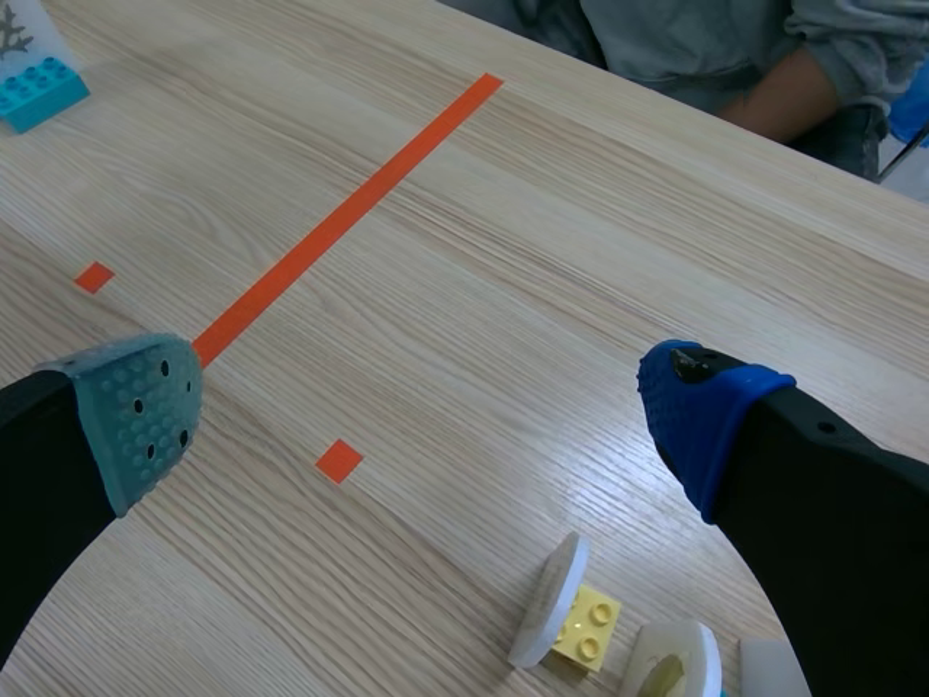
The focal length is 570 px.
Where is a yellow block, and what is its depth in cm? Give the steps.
Pixel: (582, 642)
Edge pixels: (574, 661), (605, 596)
Size in pixels = √((605 - 574)² + (661 - 596)²) = 72 px
Actual size ≈ 3.2 cm
Distance from the camera = focal length · actual size / size in pixels = 570 · 3.2 / 72 = 25.3 cm
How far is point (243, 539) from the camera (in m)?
0.297
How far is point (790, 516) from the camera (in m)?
0.079
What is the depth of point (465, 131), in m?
0.447
